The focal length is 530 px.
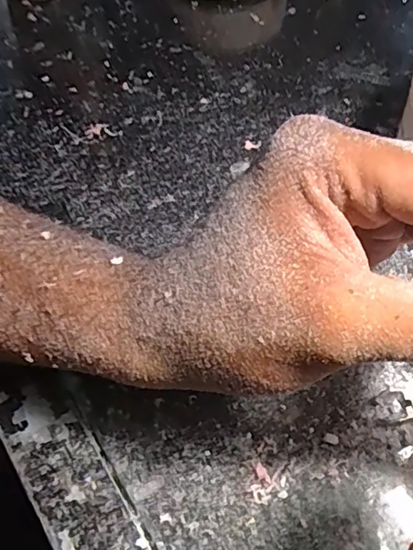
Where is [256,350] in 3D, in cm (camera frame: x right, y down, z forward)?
(1.5, 2.2, 14.7)

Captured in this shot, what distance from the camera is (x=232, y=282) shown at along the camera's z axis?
0.150 meters

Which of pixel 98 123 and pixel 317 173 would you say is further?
pixel 98 123

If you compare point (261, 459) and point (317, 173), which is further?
point (261, 459)

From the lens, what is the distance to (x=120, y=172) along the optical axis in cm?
32.2

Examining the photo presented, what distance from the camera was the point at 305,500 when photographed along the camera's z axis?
215 mm

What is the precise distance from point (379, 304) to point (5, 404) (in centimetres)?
19.1

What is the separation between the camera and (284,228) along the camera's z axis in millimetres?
142

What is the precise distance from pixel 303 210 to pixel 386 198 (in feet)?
0.073

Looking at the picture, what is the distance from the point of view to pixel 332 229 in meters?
0.141

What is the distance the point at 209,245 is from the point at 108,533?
0.452 ft

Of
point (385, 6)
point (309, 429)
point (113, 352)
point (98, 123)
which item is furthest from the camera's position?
point (385, 6)

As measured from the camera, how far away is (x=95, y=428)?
0.808 feet

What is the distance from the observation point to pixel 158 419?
24.1 cm

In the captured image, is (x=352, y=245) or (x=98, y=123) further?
(x=98, y=123)

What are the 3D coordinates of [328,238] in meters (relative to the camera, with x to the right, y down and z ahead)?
(0.034, -0.010, 0.142)

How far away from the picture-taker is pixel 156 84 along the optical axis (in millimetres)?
361

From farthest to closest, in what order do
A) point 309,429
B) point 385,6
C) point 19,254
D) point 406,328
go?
point 385,6 > point 309,429 > point 19,254 > point 406,328

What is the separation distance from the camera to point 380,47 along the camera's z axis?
36.3cm

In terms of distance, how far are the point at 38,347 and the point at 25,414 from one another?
0.069m

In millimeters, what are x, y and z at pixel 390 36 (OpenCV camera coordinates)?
(131, -167, 368)

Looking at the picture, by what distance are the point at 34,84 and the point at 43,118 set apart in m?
0.030

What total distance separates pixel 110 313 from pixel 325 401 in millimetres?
111
